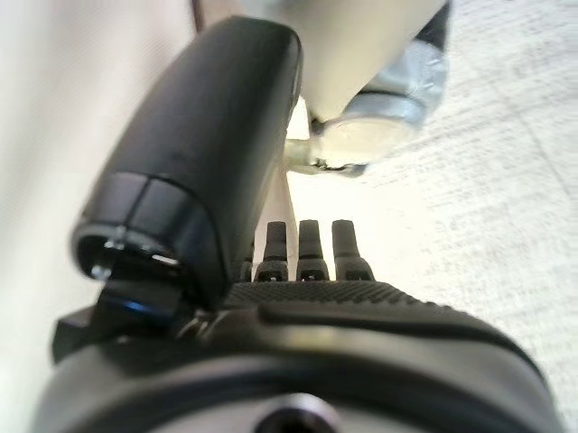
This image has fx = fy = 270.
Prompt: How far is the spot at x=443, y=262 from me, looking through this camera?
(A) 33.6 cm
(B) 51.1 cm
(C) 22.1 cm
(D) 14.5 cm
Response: (B) 51.1 cm

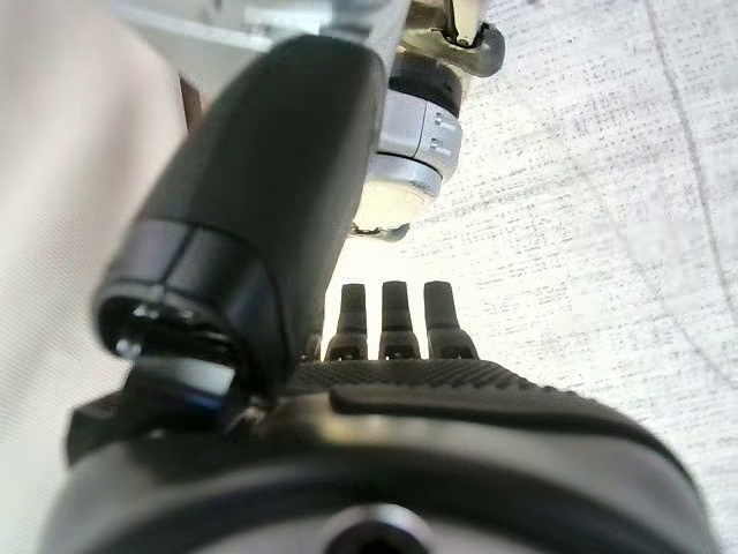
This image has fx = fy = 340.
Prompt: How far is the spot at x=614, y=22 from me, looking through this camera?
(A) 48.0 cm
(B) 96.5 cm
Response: (A) 48.0 cm

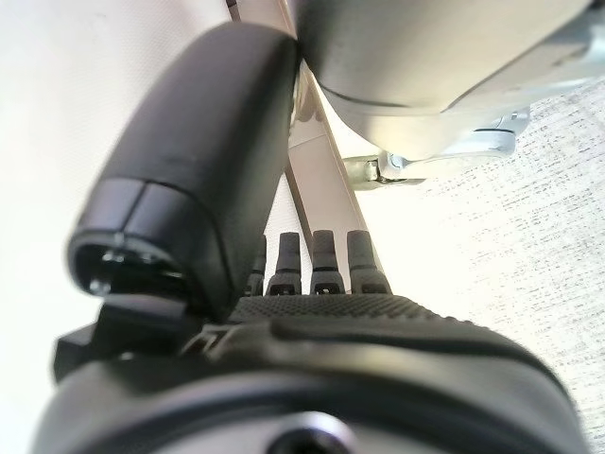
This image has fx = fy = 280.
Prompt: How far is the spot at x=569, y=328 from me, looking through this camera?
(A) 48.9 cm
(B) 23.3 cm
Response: (A) 48.9 cm

